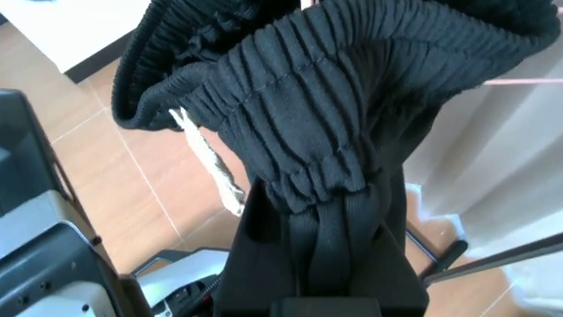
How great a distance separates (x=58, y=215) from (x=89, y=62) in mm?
1575

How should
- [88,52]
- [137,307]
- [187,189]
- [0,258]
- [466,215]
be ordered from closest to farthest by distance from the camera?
[0,258] < [137,307] < [466,215] < [187,189] < [88,52]

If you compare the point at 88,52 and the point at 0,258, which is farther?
the point at 88,52

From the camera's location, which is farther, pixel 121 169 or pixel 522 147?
pixel 121 169

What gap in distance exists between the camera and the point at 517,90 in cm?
58.0

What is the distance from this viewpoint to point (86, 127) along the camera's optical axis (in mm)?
1528

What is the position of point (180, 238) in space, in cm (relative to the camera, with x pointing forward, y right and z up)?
(124.5, -40.4, -31.7)

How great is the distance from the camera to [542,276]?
930mm

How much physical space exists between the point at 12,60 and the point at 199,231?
1572mm

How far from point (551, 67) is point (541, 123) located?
0.540 ft

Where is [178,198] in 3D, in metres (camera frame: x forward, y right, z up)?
(1.318, -0.436, -0.167)

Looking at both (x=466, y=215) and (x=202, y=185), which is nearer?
(x=466, y=215)

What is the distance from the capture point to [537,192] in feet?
2.37

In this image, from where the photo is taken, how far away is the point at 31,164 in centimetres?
41.2

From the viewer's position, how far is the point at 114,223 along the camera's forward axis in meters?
1.30

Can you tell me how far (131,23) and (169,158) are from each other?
79.0cm

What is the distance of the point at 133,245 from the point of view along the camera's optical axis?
1.25 meters

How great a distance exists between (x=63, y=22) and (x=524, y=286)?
6.989 ft

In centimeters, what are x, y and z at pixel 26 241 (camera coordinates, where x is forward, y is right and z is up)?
(35.5, -29.5, -9.6)

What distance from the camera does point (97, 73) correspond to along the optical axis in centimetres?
167.4

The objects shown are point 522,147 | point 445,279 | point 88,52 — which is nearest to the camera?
point 522,147

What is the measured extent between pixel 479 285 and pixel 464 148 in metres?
0.57

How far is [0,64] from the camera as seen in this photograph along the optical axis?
68.40 inches
